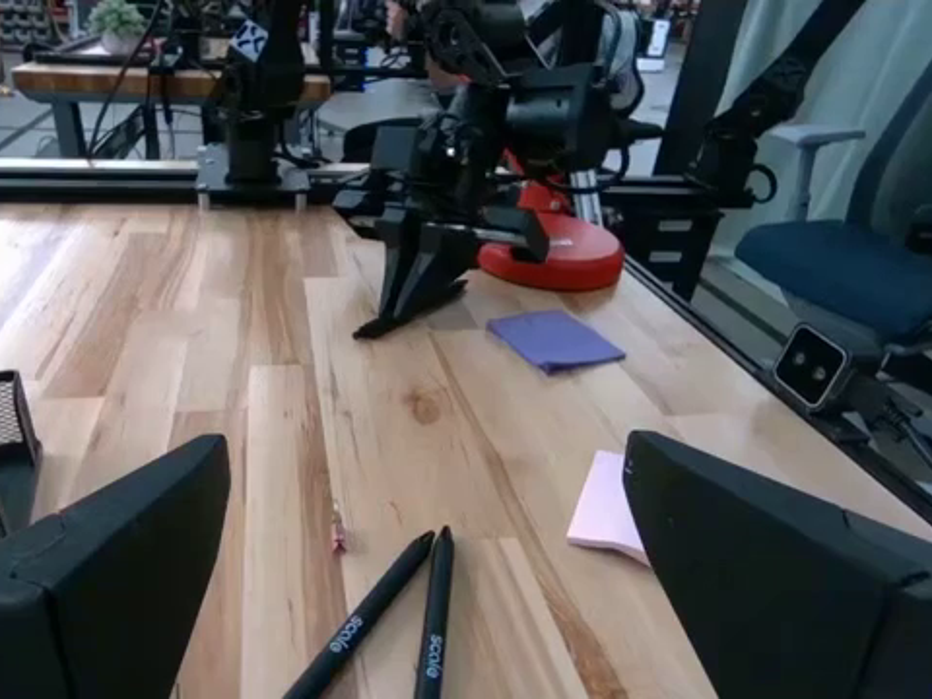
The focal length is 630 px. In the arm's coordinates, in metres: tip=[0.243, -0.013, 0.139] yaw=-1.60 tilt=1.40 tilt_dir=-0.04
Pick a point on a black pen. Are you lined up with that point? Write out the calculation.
Black pen: pixel (334, 653)
Going straight down, the gripper lands: below the picture
Gap right in the picture ≈ -0.019 m
Gap up in the picture ≈ 0.073 m
Picture right, in the arm's axes = (cos(yaw), sin(yaw)) = (cos(-1.60), sin(-1.60)) = (-0.029, -1.000)
Picture up, in the arm's axes = (-sin(yaw), cos(yaw)) = (1.000, -0.029)
Move = gap right × picture right + gap up × picture up = -0.019 × (-0.029, -1.000) + 0.073 × (1.000, -0.029) = (0.074, 0.017) m
New position = tip + move = (0.243, -0.013) + (0.074, 0.017) = (0.317, 0.004) m
Distance to move = √(0.074² + 0.017²) = 0.076 m
Lined up (within 0.02 m)? 0.076 ≥ 0.02, so no
